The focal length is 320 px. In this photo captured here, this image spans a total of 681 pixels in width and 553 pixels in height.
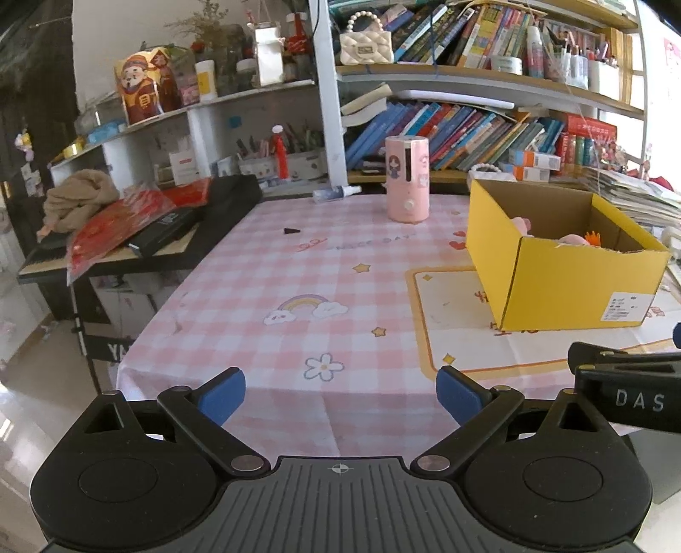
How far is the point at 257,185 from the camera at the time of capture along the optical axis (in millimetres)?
825

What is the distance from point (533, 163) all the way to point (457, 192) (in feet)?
0.786

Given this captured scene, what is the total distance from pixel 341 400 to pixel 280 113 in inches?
38.19

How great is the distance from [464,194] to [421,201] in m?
0.252

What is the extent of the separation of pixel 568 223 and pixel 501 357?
322 mm

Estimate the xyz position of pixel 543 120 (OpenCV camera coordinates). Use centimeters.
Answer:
(58.6, -50.5, 68.6)

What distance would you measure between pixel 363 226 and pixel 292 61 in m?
0.534

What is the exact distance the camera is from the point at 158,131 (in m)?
0.981

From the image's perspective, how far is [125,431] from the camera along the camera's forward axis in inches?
2.44

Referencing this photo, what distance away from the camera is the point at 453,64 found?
623mm

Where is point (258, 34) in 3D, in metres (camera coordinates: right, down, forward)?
(-0.187, -0.579, 0.515)

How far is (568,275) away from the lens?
0.274 meters

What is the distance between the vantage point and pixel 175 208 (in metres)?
0.652

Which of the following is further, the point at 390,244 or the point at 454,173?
the point at 454,173

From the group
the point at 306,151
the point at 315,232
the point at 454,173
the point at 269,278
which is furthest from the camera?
the point at 306,151

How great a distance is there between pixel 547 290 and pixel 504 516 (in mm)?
317

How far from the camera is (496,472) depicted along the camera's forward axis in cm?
5.2

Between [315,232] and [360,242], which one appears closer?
[360,242]

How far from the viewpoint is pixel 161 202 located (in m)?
0.713

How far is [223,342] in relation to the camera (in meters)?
0.360

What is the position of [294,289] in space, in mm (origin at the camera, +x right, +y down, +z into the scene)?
(-67, -6, 443)

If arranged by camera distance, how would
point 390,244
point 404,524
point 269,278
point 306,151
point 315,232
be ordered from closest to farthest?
point 404,524, point 269,278, point 390,244, point 315,232, point 306,151

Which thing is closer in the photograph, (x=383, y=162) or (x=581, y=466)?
(x=581, y=466)
